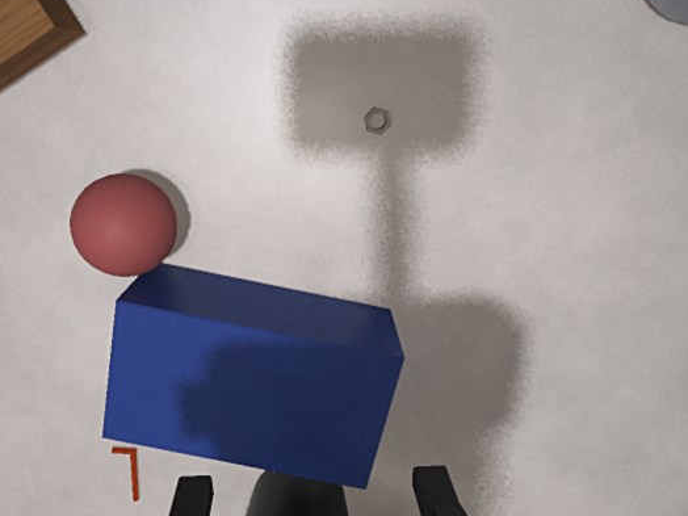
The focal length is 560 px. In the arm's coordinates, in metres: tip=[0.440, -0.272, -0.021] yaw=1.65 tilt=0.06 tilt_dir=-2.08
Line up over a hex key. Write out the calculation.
Hex key: at (133, 468)
Going straight down, the gripper lands at: (315, 362)
Offset right in the image ≈ -0.097 m
Offset up in the image ≈ -0.083 m
Image right, in the arm's axes = (cos(yaw), sin(yaw)) = (cos(1.65), sin(1.65)) = (-0.079, 0.997)
Image up, in the arm's axes = (-sin(yaw), cos(yaw)) = (-0.997, -0.079)
Move = offset right × image right + offset up × image up = -0.097 × (-0.079, 0.997) + (-0.083) × (-0.997, -0.079) = (0.090, -0.090) m
Target = tip + move = (0.440, -0.272) + (0.090, -0.090) = (0.530, -0.362) m
Length of the move = √(0.090² + (-0.090)²) = 0.127 m
Lined up already (within 0.02 m)? 0.127 ≥ 0.02, so no
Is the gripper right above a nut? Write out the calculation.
Nut: at (384, 126)
Going straight down, the gripper lands at: (315, 362)
Offset right in the image ≈ 0.030 m
Offset up in the image ≈ 0.081 m
Image right, in the arm's axes = (cos(yaw), sin(yaw)) = (cos(1.65), sin(1.65)) = (-0.079, 0.997)
Image up, in the arm's axes = (-sin(yaw), cos(yaw)) = (-0.997, -0.079)
Move = offset right × image right + offset up × image up = 0.030 × (-0.079, 0.997) + 0.081 × (-0.997, -0.079) = (-0.083, 0.024) m
Target = tip + move = (0.440, -0.272) + (-0.083, 0.024) = (0.357, -0.248) m
Length of the move = √((-0.083)² + 0.024²) = 0.086 m
Lined up (within 0.02 m)? 0.086 ≥ 0.02, so no
